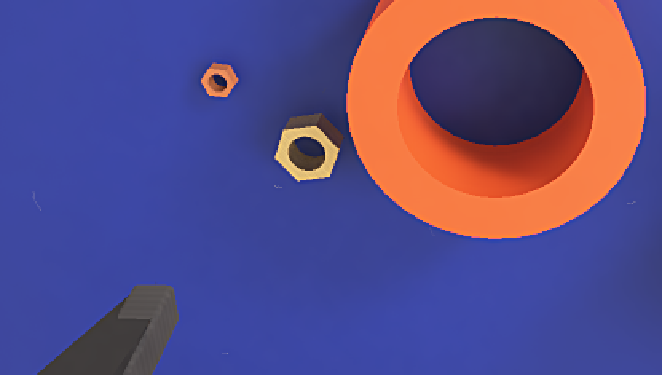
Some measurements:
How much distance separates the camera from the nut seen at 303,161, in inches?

The camera is 15.5 inches from the nut seen at 303,161.

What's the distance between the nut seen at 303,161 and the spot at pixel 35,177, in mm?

Close to 133 millimetres.

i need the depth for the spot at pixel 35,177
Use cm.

I'd say 43.2 centimetres.

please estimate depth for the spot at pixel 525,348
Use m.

0.432 metres or so.

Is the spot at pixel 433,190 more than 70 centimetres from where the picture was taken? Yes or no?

no

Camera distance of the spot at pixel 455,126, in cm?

37.9 centimetres from the camera.

